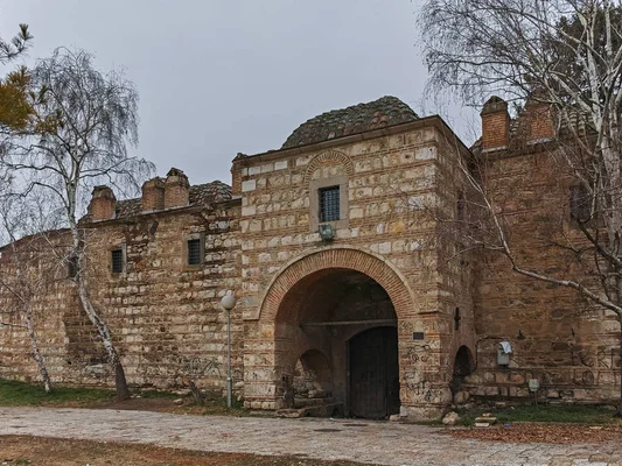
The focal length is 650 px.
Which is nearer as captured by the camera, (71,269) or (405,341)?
(405,341)

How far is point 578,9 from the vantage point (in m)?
11.9

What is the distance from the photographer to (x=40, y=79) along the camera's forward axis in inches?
687

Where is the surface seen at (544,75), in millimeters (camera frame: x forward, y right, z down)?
(11910, 4311, -2920)

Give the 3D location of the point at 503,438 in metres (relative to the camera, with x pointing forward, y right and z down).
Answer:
(9.79, 2.92, 3.13)

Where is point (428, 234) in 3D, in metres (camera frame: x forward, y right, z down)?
(12.50, 2.28, 0.03)

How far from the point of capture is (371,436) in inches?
413

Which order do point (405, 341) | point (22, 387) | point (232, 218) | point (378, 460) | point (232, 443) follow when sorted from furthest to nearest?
point (22, 387) > point (232, 218) > point (405, 341) > point (232, 443) > point (378, 460)

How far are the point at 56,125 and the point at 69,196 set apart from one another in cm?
344

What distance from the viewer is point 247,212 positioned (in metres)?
14.9

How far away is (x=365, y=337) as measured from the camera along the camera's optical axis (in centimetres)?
1606

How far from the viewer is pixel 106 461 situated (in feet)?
28.2

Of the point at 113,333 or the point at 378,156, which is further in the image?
the point at 113,333

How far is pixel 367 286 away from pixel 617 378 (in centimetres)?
567

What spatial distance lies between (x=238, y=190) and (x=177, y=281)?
3069mm

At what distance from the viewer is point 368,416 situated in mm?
15861

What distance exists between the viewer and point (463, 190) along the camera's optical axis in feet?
45.5

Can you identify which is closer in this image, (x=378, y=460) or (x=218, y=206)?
(x=378, y=460)

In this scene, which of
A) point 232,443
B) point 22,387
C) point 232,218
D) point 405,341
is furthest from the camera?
point 22,387

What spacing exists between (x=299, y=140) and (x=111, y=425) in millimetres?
8235

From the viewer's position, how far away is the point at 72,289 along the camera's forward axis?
2024cm

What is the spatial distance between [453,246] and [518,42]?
4152 mm

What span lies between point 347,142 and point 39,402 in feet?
37.7
